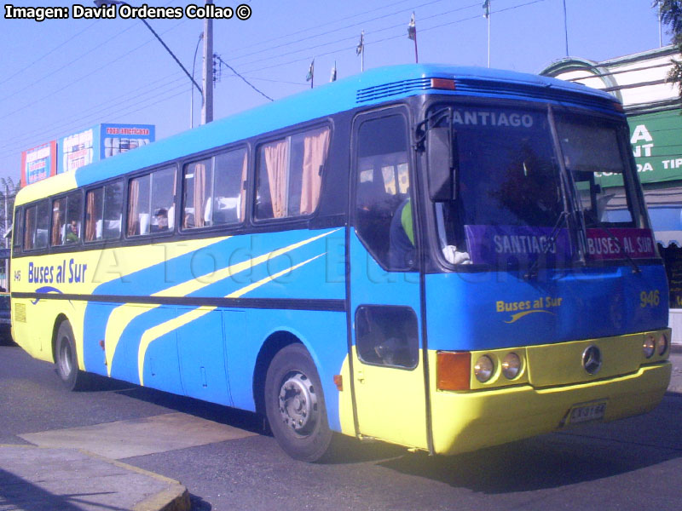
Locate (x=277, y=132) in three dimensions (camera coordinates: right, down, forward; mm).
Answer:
(-619, -1201, 7816)

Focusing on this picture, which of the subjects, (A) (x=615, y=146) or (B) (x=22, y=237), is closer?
(A) (x=615, y=146)

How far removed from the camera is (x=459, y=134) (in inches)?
236

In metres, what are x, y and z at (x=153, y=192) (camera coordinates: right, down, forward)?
(-2.38, -0.80, 10.14)

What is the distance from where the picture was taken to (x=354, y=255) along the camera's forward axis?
655cm

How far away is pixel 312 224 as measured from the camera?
7.11 m

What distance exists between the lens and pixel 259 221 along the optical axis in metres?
7.91

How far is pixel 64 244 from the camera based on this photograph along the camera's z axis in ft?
41.4

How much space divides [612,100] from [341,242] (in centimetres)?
273

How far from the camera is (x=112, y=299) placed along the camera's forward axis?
432 inches

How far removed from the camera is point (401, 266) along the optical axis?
609 centimetres

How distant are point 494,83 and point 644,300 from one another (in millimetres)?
2217

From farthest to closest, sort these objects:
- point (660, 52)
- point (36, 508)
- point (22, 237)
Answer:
point (660, 52), point (22, 237), point (36, 508)

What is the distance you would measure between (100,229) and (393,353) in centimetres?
666

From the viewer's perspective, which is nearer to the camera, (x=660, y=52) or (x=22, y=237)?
(x=22, y=237)

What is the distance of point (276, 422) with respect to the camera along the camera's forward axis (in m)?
7.60

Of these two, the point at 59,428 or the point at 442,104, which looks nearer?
the point at 442,104

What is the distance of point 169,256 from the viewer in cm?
956

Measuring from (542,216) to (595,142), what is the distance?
106 cm

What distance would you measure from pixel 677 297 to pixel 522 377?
14234mm

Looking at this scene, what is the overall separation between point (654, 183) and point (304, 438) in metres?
13.6

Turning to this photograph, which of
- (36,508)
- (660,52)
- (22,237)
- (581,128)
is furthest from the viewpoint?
(660,52)

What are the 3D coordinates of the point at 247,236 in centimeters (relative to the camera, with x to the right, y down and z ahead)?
(-94, -19, 805)
